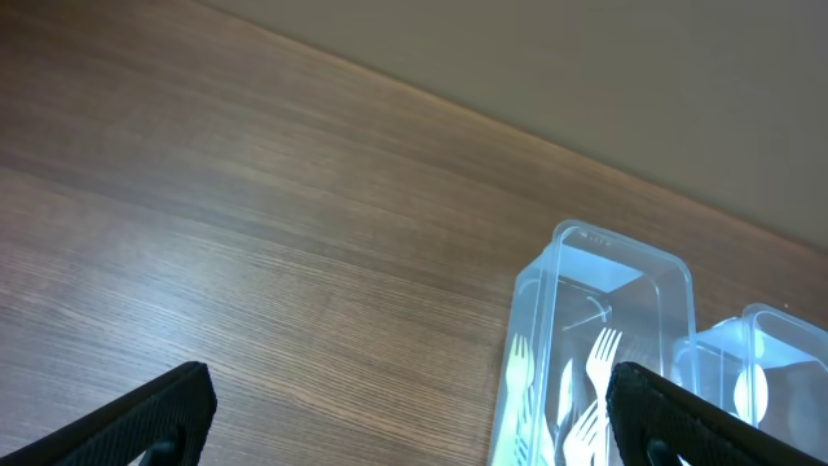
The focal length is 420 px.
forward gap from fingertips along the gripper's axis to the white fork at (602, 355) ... 25.6 cm
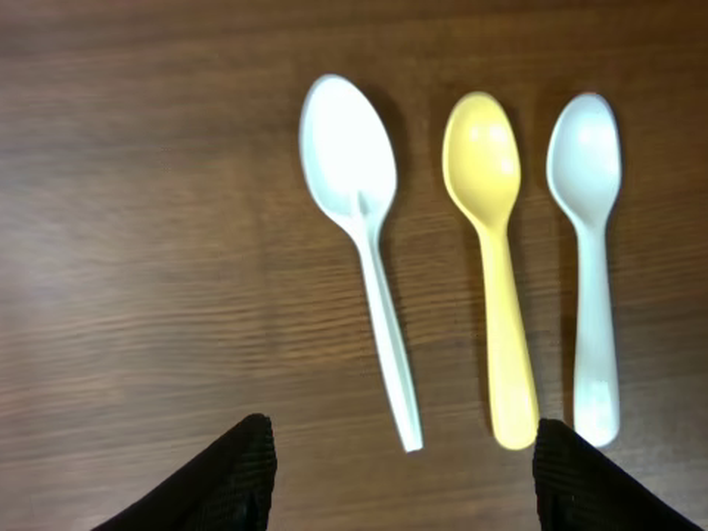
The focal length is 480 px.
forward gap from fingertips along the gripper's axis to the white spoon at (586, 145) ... 13.9 cm
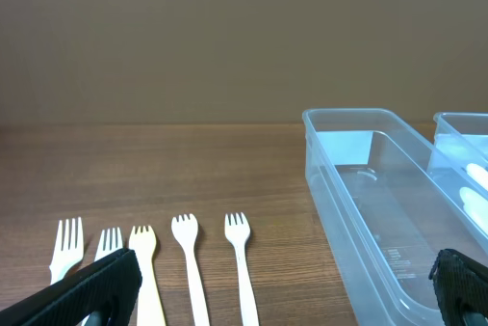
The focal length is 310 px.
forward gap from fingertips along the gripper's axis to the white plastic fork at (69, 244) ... 18.2 cm
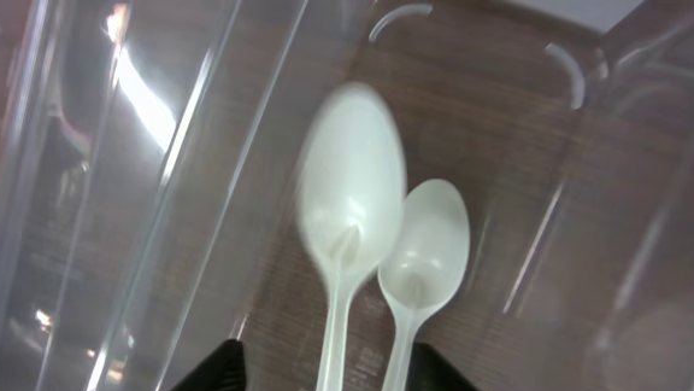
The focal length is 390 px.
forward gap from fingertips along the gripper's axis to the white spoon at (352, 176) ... 10.3 cm
